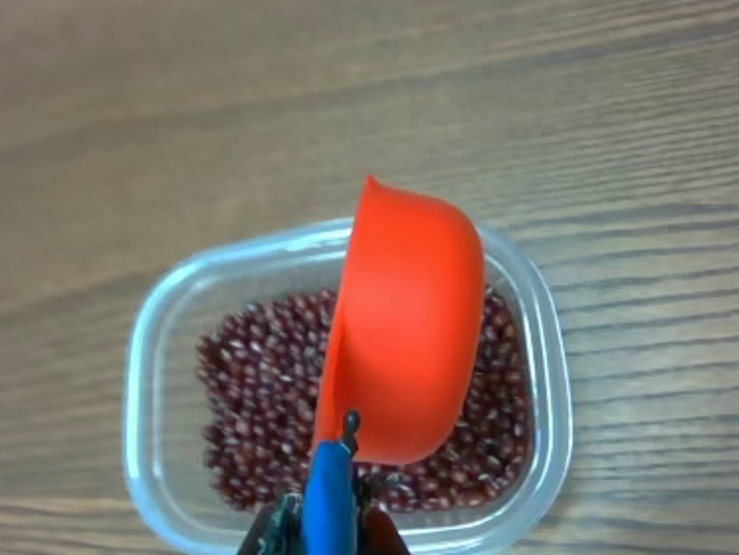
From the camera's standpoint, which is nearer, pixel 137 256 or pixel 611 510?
pixel 611 510

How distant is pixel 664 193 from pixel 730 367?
0.078 metres

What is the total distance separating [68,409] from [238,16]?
0.241m

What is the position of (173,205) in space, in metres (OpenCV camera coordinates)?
(-0.108, -0.039, 0.352)

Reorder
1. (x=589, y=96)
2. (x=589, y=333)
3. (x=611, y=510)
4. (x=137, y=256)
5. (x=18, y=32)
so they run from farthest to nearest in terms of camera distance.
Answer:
(x=18, y=32) > (x=137, y=256) > (x=589, y=96) > (x=589, y=333) > (x=611, y=510)

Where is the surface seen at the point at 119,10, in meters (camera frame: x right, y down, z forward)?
(-0.158, -0.169, 0.408)

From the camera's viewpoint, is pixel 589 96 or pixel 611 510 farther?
pixel 589 96

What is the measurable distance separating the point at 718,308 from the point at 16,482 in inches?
13.71

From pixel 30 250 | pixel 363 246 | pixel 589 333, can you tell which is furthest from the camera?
pixel 30 250

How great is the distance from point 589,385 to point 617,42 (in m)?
0.162

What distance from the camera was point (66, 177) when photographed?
380 millimetres

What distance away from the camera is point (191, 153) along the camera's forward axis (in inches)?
14.13

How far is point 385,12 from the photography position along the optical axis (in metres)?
0.350

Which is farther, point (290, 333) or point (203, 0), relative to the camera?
point (203, 0)

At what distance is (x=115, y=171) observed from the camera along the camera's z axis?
371 millimetres

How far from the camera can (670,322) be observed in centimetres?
26.6

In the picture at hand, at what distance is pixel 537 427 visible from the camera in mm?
204

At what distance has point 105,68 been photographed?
397 mm

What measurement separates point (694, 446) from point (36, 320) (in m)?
0.334

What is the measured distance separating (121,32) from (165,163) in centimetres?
10.5

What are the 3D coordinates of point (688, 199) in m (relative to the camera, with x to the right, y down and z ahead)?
(0.135, -0.033, 0.279)

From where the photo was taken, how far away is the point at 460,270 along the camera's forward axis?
125 mm

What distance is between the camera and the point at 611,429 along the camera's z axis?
10.25 inches
